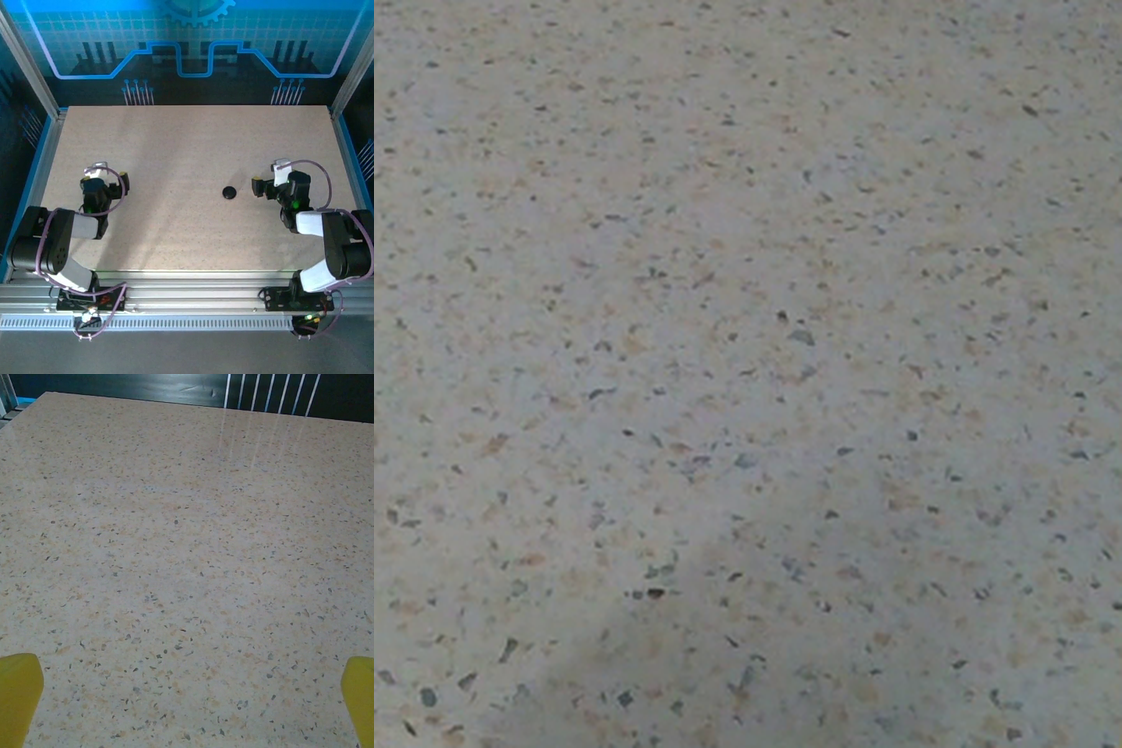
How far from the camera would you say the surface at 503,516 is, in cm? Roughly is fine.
19

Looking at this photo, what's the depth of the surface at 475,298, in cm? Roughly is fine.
22

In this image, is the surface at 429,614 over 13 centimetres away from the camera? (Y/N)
Y

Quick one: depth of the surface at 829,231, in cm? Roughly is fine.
24

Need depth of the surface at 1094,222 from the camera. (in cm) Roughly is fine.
26

